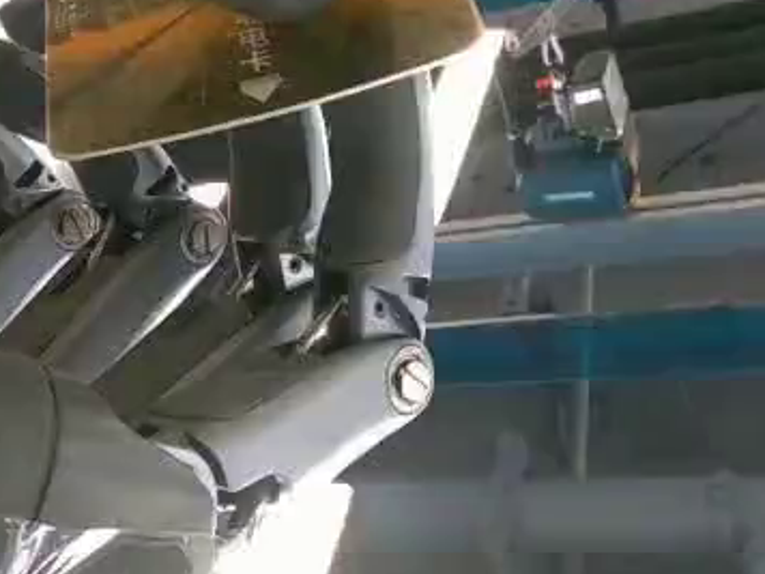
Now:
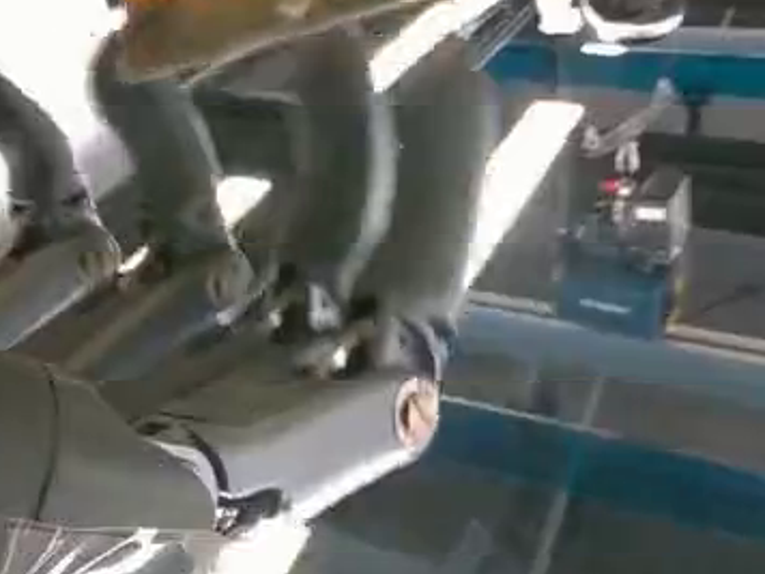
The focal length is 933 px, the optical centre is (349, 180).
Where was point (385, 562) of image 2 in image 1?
[435, 496]
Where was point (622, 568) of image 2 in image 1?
[655, 434]
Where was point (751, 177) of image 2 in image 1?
[678, 48]
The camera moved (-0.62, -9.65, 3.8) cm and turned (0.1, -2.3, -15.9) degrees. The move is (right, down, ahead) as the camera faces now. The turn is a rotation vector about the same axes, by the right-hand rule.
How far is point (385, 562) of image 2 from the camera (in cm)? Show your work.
Match in image 1: (435, 496)
Lens distortion: small
Without the rotation = (435, 496) rotated by (-0.1, 2.3, 15.9) degrees = (382, 515)
Shift in y = 515 − 562 = -47 px
Pixels from centre = 515 − 180 = 335 px
Depth = (focal length × move down − pixels from centre × move ahead) ÷ shift = (933 × (-9.65) − 335 × 3.8) ÷ (-47) = (-9003.45 − 1273) ÷ (-47) = -10276.45 ÷ (-47) = 218.6 cm
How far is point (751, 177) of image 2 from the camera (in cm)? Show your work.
Match in image 1: (678, 48)
Lens distortion: small
Without the rotation = (678, 48) rotated by (-0.1, 2.3, 15.9) degrees = (744, 149)
Shift in y = 149 − 177 = -28 px
Pixels from centre = 149 − 180 = -31 px
Depth = (focal length × move down − pixels from centre × move ahead) ÷ shift = (933 × (-9.65) − (-31) × 3.8) ÷ (-28) = (-9003.45 − (-117.8)) ÷ (-28) = -8885.65 ÷ (-28) = 317.3 cm
